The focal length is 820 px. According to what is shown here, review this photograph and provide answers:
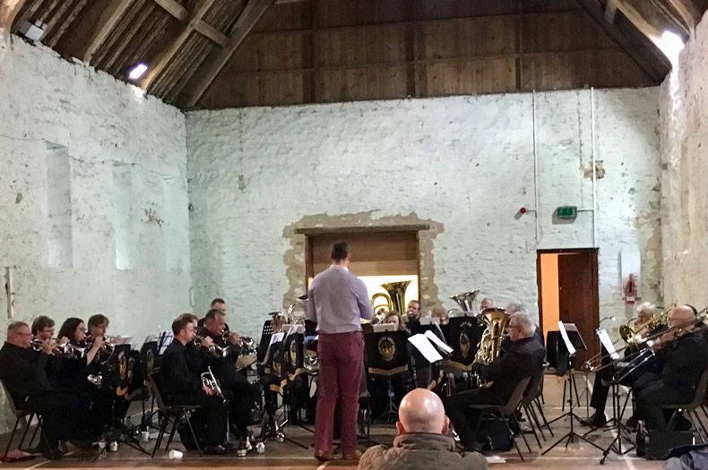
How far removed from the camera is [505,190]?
39.4ft

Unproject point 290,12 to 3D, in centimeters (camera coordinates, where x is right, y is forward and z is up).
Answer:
(-96, 1259, 341)

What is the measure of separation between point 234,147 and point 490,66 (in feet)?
13.3

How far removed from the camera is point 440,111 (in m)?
12.2

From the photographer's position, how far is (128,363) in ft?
22.3

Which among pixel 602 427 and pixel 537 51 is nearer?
pixel 602 427

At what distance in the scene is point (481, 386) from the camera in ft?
20.9

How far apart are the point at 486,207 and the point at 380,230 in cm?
160

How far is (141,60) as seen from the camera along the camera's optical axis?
36.4ft

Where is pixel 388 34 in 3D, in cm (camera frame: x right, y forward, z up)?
(52, 1238, 302)

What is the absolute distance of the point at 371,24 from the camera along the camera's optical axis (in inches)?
489

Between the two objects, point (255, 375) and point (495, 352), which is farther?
point (255, 375)

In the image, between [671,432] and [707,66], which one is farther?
[707,66]

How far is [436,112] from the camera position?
40.0ft

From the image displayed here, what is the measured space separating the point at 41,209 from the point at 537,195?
6739 mm

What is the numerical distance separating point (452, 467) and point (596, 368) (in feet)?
11.5

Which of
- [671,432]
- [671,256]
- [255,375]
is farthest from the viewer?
[671,256]

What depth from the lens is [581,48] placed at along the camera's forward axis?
11.9 meters

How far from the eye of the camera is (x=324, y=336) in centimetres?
605

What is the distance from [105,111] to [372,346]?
545cm

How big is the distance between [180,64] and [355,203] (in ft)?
10.6

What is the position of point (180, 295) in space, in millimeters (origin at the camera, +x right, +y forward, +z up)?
(-2600, 12359, -914)

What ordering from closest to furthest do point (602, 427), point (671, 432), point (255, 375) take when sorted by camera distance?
point (671, 432) < point (602, 427) < point (255, 375)
